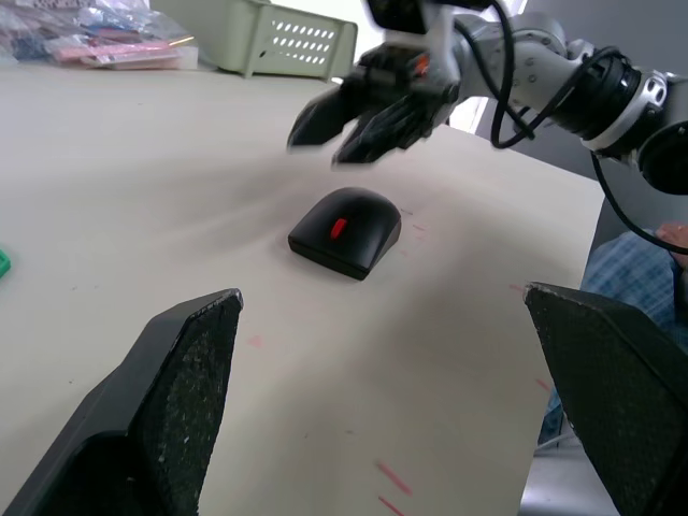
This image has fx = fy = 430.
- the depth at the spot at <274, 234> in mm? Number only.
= 279
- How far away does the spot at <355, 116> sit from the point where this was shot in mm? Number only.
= 296
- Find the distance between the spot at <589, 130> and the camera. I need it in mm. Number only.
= 313
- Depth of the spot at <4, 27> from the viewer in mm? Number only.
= 472
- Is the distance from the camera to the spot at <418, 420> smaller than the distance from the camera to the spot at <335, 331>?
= Yes.
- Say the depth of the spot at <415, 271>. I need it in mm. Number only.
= 288
